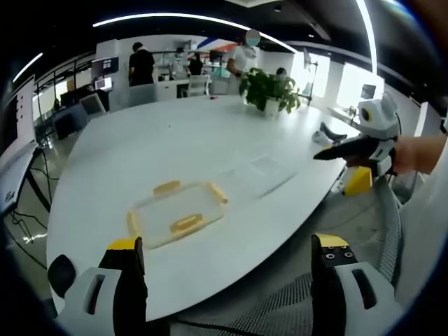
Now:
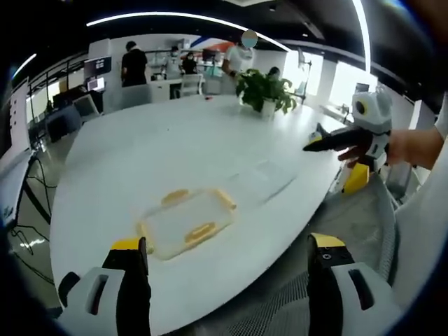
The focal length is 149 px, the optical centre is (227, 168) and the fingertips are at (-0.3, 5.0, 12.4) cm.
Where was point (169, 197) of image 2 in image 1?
[159, 188]
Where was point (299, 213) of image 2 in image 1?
[296, 211]
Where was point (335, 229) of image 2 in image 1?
[334, 229]
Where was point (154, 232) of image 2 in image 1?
[143, 222]
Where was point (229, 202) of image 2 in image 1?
[220, 196]
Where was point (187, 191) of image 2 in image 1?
[178, 183]
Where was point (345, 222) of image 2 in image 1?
[346, 222]
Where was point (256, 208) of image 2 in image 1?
[250, 203]
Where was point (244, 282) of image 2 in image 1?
[236, 275]
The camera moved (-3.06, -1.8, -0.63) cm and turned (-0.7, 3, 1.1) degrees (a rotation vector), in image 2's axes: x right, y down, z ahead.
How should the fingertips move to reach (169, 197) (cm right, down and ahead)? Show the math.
In image 1: (159, 188)
Lens distortion: small
With the camera's turn undone = (159, 188) rotated by (0.7, -3, -1.1) degrees = (150, 188)
Parallax in x = 150 - 169 = -19 px
Pixels from centre = 150 - 227 = -77 px
Depth = (focal length * move right - pixels from centre * move ahead) / parallax = (149 * (-3.06) - (-77) * (-0.63)) / (-19) = (-455.94 - 48.51) / (-19) = -504.45 / (-19) = 26.6 cm
Right of the camera: about -11.2 cm
Down from the camera: about 5.6 cm
From the fingertips = (right, down, depth) - fingertips = (-11.2, 5.6, 26.6) - (-0.3, 5.0, 12.4) = (-10.9, 0.6, 14.2) cm
Between the fingers? no
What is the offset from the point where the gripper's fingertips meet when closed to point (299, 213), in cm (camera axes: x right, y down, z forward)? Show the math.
In image 1: (296, 211)
Lens distortion: too large to triangulate
Depth: about 30.9 cm
Right of the camera: about 16.7 cm
Down from the camera: about 10.6 cm
From the fingertips = (right, down, depth) - fingertips = (16.7, 10.6, 30.9) - (-0.3, 5.0, 12.4) = (17.0, 5.6, 18.5) cm
Between the fingers? no
